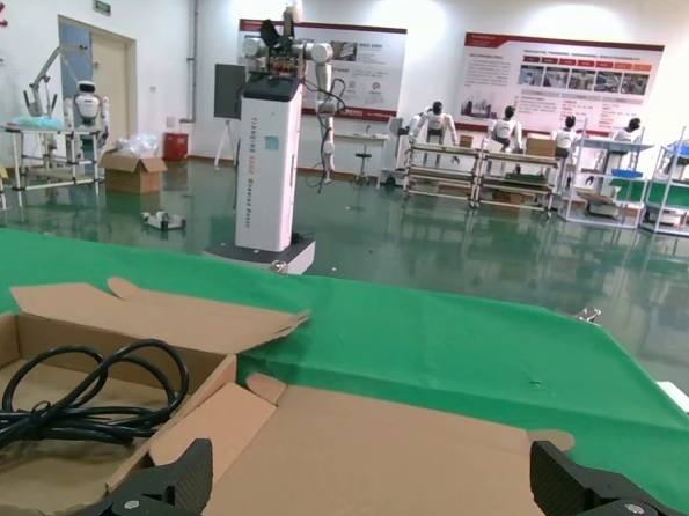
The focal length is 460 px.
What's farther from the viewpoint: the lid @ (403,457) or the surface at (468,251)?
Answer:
The surface at (468,251)
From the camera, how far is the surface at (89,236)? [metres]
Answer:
Approx. 3.490 metres
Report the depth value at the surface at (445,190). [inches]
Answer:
Approx. 247.5 inches
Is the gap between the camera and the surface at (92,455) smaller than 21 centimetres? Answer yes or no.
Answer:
No
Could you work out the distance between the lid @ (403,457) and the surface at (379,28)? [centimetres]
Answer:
Approx. 681.1 centimetres
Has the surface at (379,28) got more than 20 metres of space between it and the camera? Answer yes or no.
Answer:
No
